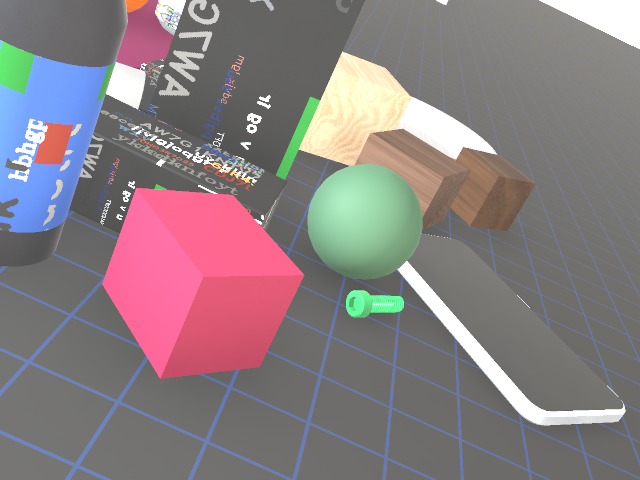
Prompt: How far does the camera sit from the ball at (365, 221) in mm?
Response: 347 millimeters

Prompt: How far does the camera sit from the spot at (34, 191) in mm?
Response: 264 millimeters

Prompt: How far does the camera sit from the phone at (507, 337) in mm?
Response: 380 millimeters

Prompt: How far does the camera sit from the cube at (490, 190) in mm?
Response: 514 millimeters

